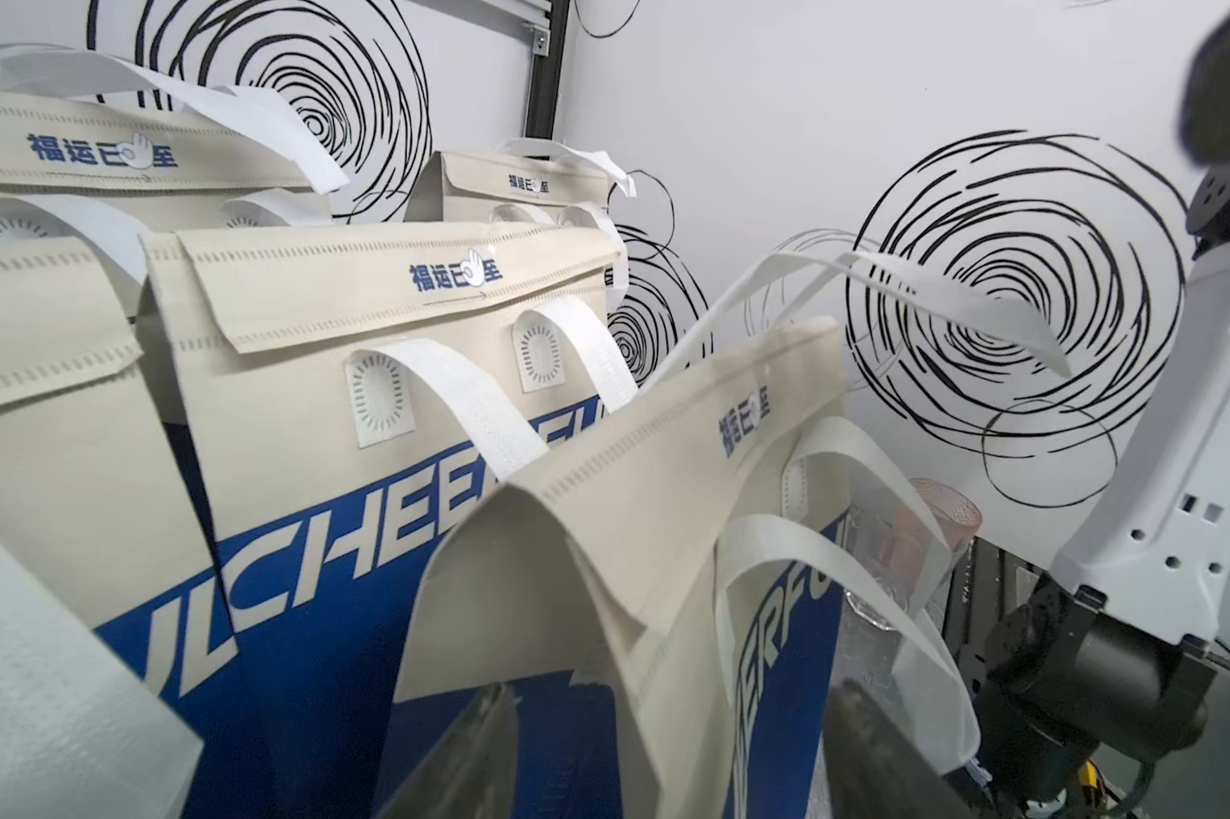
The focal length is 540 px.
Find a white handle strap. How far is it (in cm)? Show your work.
Position in the image: (523, 146)
Edges: (511, 139), (633, 180)
Size in pixels = √((633 - 511)² + (180 - 139)²) = 129 px
True size ≈ 11.2 cm
Distance = focal length × true size / size in pixels = 540 × 11.2 / 129 = 46.9 cm
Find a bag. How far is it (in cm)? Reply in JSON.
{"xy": [75, 703], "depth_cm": 10.4}
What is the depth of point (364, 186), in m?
0.669
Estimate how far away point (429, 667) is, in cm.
12.3
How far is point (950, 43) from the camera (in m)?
0.550
